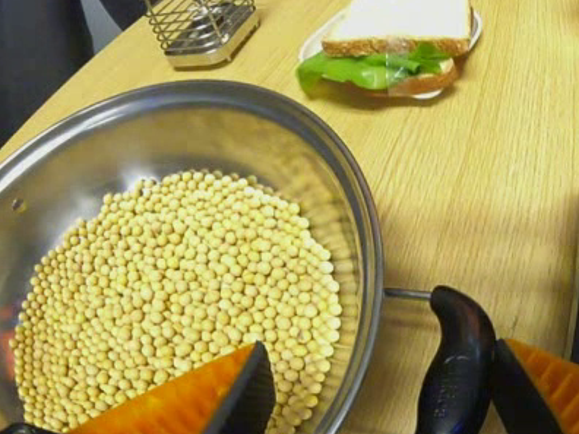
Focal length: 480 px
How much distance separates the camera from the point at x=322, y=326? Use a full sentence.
The point at x=322, y=326 has a depth from the camera of 19.9 centimeters.

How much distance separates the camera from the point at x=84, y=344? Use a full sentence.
The point at x=84, y=344 has a depth from the camera of 23.6 centimeters.

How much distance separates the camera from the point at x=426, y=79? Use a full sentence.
The point at x=426, y=79 has a depth from the camera of 28.9 centimeters.

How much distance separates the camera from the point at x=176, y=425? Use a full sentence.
The point at x=176, y=425 has a depth from the camera of 10.6 centimeters.

